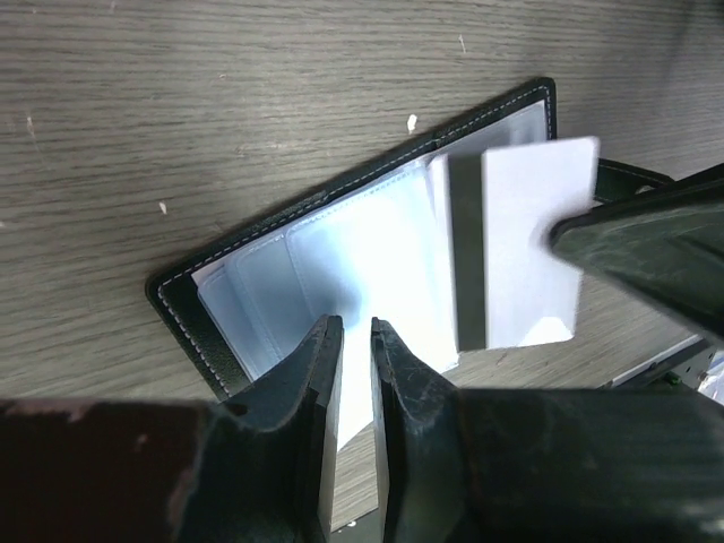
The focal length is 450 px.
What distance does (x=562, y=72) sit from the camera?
0.560 ft

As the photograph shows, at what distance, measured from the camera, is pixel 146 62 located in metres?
0.100

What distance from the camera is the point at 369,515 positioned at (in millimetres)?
227

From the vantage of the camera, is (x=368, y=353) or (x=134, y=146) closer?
(x=134, y=146)

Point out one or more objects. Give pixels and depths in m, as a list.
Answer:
- pale grey card (526, 242): 0.163 m

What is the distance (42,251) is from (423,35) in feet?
0.392

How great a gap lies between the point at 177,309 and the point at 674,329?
37.9 centimetres

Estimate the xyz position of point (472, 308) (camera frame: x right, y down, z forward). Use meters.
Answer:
(0.044, 0.014, 0.179)

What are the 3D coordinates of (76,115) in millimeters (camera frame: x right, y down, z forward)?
(-64, -35, 97)

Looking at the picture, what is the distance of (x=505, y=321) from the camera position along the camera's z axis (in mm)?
179

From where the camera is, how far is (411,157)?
0.146 m

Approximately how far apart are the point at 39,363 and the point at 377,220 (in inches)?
4.07

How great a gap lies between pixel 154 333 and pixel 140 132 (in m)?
0.056

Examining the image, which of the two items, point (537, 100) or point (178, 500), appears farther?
point (537, 100)

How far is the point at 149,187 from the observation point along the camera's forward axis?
111 mm

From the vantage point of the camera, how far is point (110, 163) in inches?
4.11

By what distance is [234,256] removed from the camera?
5.04 inches

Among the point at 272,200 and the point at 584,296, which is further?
the point at 584,296
